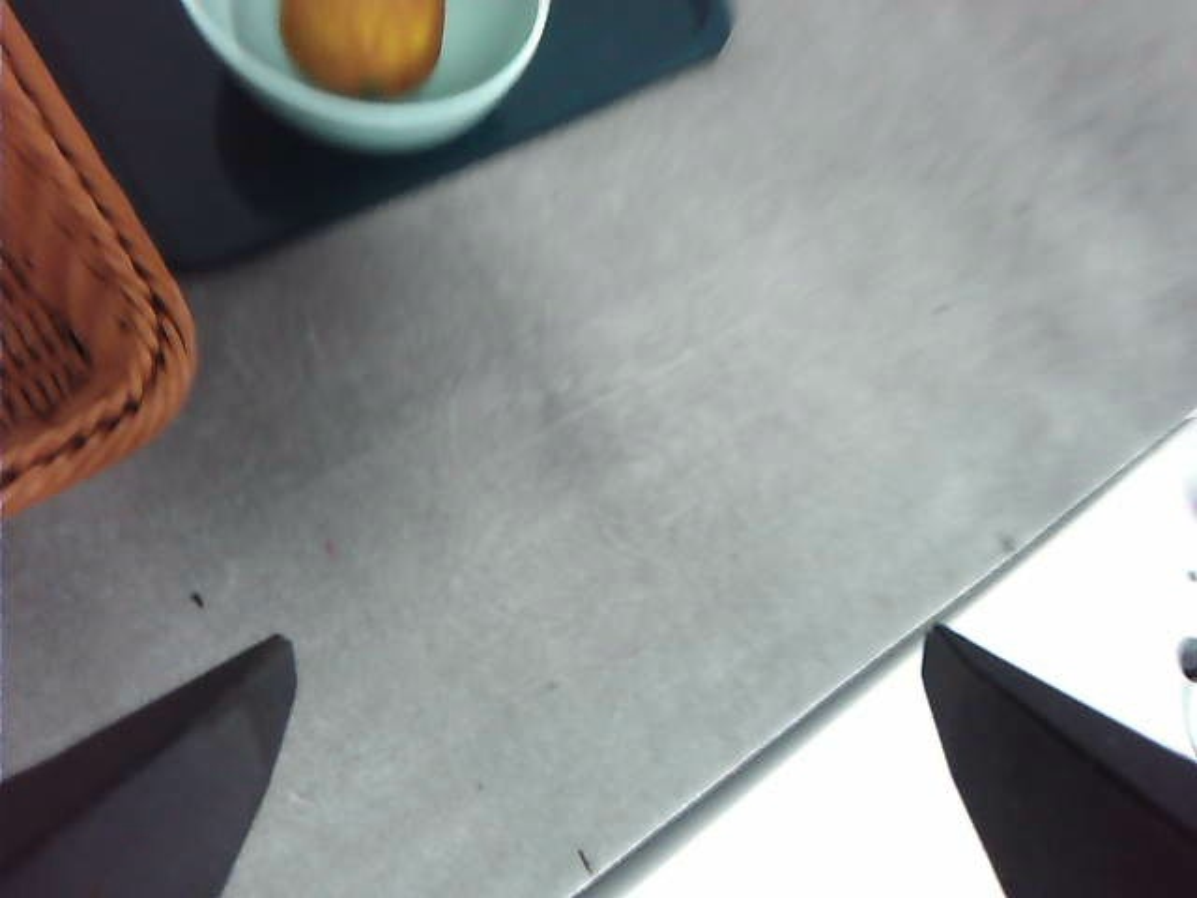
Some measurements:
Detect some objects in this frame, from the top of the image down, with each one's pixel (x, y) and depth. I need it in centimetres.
- light green bowl: [489, 45]; 31.6 cm
- orange fruit: [348, 47]; 28.7 cm
- dark blue tray: [214, 178]; 30.3 cm
- brown wicker basket: [98, 337]; 25.7 cm

